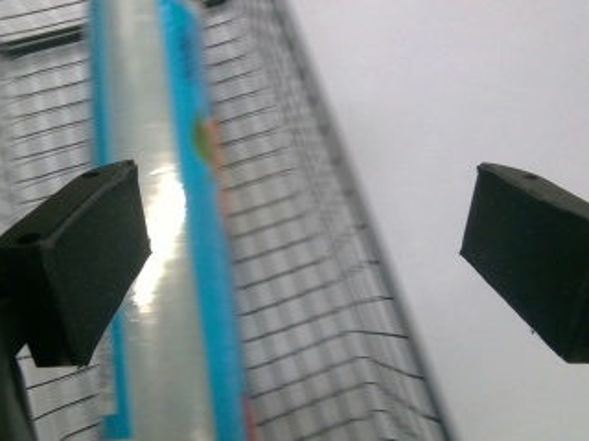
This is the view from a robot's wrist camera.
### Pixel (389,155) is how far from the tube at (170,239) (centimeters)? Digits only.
13.7

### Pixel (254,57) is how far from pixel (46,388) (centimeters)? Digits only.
20.3

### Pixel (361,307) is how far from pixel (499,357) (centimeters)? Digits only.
7.5

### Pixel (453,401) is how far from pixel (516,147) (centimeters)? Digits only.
14.6

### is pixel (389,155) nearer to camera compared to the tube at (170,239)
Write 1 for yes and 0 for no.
0

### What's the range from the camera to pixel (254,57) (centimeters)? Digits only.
23.3

